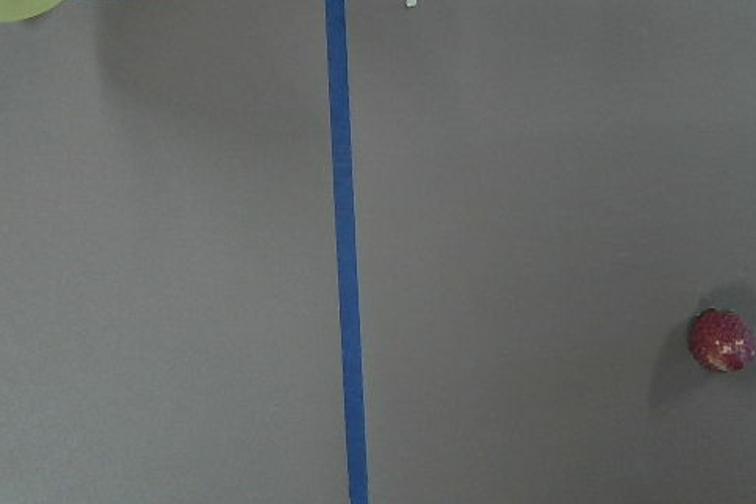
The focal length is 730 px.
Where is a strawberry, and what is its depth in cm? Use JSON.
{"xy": [722, 342], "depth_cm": 35.1}
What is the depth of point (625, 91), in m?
0.38
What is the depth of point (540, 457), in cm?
37.6
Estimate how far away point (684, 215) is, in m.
0.38
